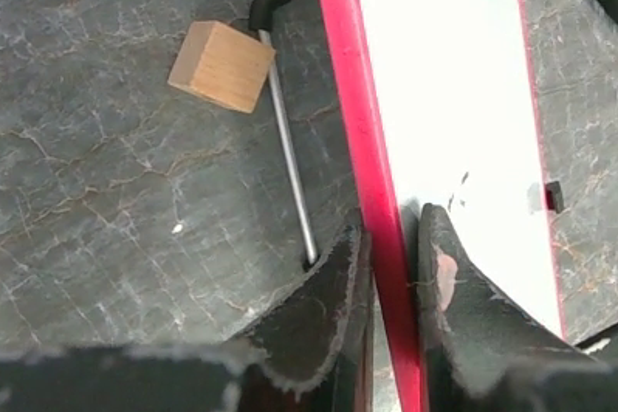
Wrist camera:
Please check if the small wooden block @ (223, 61)'s width goes beyond 8 centimetres. Answer yes or no.
No
Depth-wise, the thin metal rod @ (278, 112) or the small wooden block @ (223, 61): which comes first?
The small wooden block
